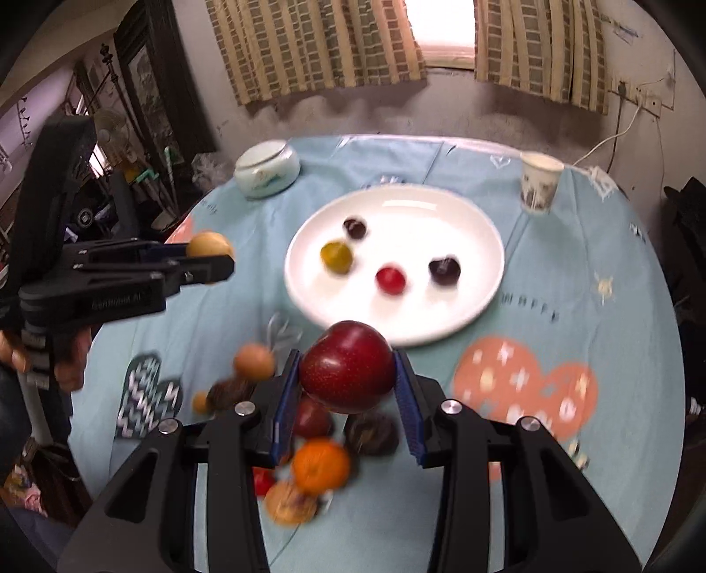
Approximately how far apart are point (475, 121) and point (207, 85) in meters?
1.403

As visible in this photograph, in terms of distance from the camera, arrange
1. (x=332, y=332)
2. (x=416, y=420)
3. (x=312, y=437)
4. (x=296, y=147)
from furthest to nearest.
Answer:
(x=296, y=147)
(x=312, y=437)
(x=332, y=332)
(x=416, y=420)

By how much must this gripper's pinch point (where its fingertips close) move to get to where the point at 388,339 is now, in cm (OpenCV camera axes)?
(3.2, 0.7, 9.7)

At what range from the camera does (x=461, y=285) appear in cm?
27.7

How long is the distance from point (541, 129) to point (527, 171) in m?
0.710

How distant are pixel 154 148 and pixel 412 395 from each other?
6.714 feet

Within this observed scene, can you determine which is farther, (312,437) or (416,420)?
(312,437)

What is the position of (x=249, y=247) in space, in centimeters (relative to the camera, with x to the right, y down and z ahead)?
(-15.8, -6.3, 40.1)

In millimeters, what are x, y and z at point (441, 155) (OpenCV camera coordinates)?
(178, -257, 461)

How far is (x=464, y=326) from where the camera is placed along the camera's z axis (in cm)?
25.3

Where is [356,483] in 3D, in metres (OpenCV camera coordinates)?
(0.005, 0.163, 0.183)

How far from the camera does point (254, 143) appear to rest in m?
1.282

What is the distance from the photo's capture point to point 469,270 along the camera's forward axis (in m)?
0.287

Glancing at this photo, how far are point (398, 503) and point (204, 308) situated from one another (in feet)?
1.087

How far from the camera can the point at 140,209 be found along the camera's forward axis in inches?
88.22

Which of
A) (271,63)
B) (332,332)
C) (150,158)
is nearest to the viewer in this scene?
(332,332)

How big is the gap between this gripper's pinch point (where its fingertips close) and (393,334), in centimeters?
13.3

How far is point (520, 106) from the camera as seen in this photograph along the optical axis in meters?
0.651

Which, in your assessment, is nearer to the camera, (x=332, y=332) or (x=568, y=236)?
(x=332, y=332)

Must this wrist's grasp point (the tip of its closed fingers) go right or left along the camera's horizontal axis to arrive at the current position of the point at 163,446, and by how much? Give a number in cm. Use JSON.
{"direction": "left", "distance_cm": 5.1}

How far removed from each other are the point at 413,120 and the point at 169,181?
1.544 meters

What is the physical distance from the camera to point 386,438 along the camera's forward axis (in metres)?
0.186

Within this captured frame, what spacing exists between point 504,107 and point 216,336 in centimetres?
107.6

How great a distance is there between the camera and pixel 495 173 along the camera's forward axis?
1.315 feet

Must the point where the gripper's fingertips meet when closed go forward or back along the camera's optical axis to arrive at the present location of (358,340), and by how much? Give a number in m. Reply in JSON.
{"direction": "back", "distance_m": 0.025}

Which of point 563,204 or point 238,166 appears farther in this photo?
point 238,166

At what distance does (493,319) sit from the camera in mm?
249
